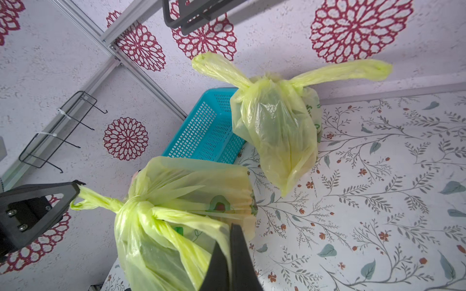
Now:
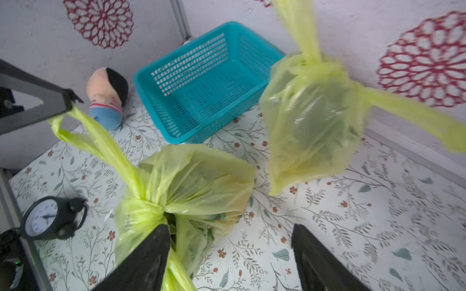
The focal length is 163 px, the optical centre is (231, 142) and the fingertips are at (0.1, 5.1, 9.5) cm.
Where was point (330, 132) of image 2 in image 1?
[282, 122]
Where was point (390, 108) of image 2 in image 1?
[313, 81]
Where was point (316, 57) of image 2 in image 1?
[247, 83]
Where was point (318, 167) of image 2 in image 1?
[301, 152]
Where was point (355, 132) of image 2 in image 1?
[299, 112]
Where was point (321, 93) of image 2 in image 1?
[258, 103]
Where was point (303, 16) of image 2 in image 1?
[224, 69]
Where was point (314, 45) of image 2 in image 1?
[242, 78]
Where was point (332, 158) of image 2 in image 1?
[299, 138]
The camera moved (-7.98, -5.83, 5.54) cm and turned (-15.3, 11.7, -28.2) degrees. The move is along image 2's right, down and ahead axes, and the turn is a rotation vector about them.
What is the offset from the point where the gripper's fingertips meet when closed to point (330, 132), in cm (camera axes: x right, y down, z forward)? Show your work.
Match in image 1: (282, 122)
Lens distortion: small
Without the rotation = (282, 122) rotated by (15.3, -11.7, 28.2) degrees = (264, 98)
Shift in x = 264 - 330 = -66 px
Pixels from centre = 264 - 231 = 33 px
Depth = (focal length × move right - pixels from centre × move ahead) / shift = (163 × (-7.98) - 33 × 5.54) / (-66) = (-1300.74 - 182.82) / (-66) = -1483.56 / (-66) = 22.5 cm
Right of the camera = (x - centre x) × depth / focal length = (330 - 231) × 22.5 / 163 = 13.7 cm
Down from the camera = (y - centre y) × depth / focal length = (132 - 142) × 22.5 / 163 = -1.4 cm
Offset = (right, down, depth) - fingertips = (13.7, -1.4, 22.5) - (0.1, 5.1, 9.5) = (13.6, -6.5, 13.0) cm
Is that point where the fingertips would close? no
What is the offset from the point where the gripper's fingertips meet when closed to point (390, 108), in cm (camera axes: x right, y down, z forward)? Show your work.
Match in image 1: (313, 81)
Lens distortion: small
Without the rotation = (313, 81) rotated by (15.3, -11.7, 28.2) degrees = (311, 77)
Shift in x = 311 - 390 = -79 px
Pixels from centre = 311 - 231 = 80 px
Depth = (focal length × move right - pixels from centre × move ahead) / shift = (163 × (-7.98) - 80 × 5.54) / (-79) = (-1300.74 - 443.2) / (-79) = -1743.94 / (-79) = 22.1 cm
Right of the camera ≈ 21.7 cm
Down from the camera ≈ -4.3 cm
Offset = (right, down, depth) - fingertips = (21.7, -4.3, 22.1) - (0.1, 5.1, 9.5) = (21.6, -9.4, 12.6) cm
Is that point where the fingertips would close? no
